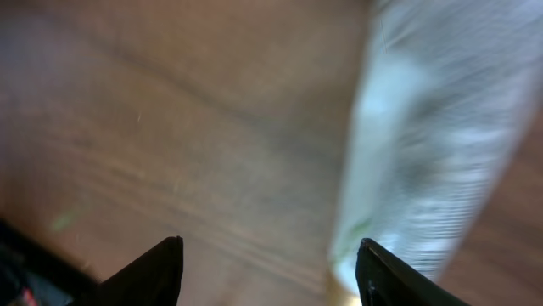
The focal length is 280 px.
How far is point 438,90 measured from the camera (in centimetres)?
13.0

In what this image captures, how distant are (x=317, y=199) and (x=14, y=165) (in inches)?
12.49

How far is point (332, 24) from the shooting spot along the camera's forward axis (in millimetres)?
133

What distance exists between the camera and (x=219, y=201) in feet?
0.68

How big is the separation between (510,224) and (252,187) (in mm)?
147

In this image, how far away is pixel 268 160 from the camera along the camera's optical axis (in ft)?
0.58

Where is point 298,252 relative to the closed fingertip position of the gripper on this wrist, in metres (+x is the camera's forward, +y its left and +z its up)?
(0.106, -0.022, -0.039)

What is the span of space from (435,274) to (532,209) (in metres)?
0.07

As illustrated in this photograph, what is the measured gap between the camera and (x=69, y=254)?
0.33 meters

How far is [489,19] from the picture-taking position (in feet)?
0.37

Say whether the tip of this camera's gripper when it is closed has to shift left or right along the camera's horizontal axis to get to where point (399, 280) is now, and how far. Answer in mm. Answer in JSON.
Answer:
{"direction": "right", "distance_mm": 31}

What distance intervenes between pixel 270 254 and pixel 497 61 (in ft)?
0.59

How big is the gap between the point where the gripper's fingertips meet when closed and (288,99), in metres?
0.09

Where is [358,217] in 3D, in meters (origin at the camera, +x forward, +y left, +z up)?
(0.172, -0.056, -0.041)

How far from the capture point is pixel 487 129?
0.13m

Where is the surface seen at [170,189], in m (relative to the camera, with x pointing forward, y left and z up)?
(0.219, 0.078, -0.030)

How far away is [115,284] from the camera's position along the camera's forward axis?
0.06 metres

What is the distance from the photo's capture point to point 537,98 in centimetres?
11.9

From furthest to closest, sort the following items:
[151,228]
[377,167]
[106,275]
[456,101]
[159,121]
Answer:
[106,275], [151,228], [159,121], [377,167], [456,101]

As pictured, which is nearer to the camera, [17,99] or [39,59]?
[39,59]

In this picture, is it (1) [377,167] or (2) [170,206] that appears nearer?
(1) [377,167]

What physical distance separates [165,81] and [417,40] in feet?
0.48

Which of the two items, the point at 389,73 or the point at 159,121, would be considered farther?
the point at 159,121

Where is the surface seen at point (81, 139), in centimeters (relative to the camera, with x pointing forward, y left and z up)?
(23.2, 16.0, 1.0)

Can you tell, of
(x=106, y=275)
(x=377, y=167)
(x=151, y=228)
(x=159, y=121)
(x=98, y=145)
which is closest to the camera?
(x=377, y=167)

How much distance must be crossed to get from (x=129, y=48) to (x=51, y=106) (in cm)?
10.9

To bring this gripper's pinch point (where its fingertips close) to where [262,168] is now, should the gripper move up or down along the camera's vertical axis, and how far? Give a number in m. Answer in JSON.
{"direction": "up", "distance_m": 0.024}
